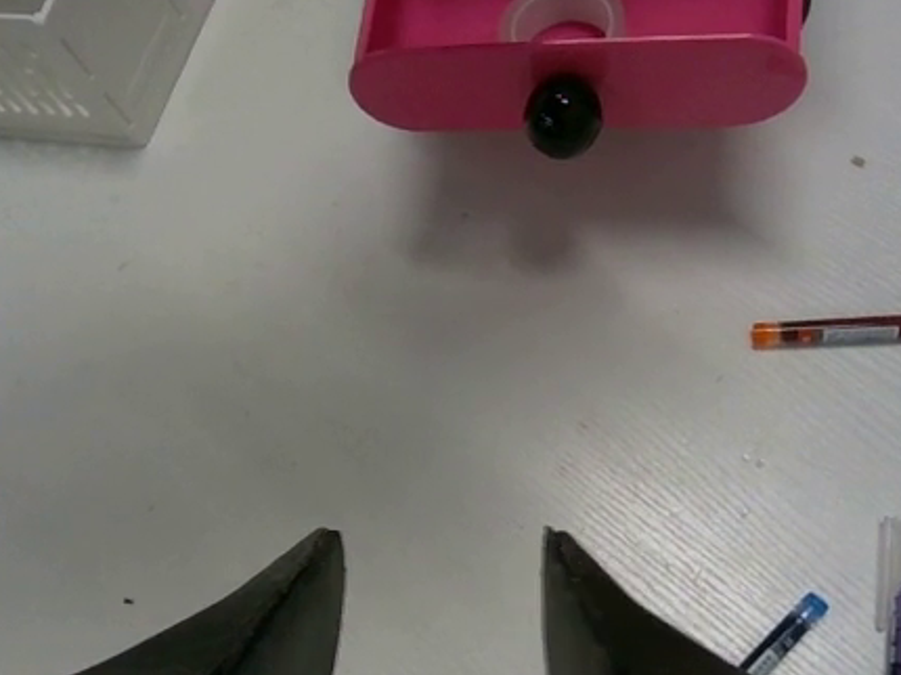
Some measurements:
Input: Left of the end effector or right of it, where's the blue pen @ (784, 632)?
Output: Right.
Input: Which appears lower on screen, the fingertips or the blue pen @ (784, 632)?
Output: The blue pen @ (784, 632).
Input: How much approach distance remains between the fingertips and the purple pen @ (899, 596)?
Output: About 7.4 centimetres.
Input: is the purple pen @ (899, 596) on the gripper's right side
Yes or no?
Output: Yes.
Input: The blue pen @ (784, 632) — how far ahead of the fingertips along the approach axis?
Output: About 6.3 centimetres.
